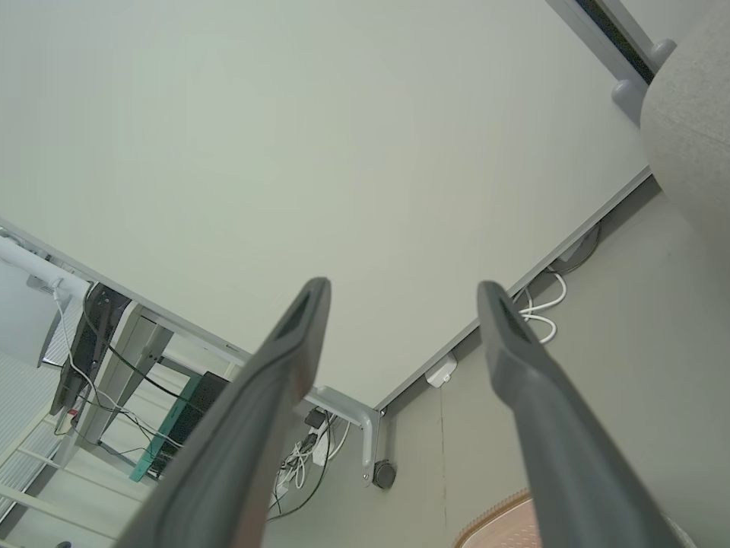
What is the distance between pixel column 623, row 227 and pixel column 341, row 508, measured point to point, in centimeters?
106.4 cm or so.
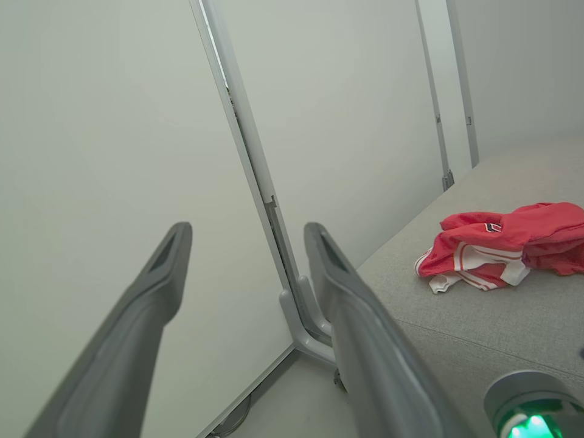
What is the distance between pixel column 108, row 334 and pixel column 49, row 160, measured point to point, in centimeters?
55.8 cm or so.
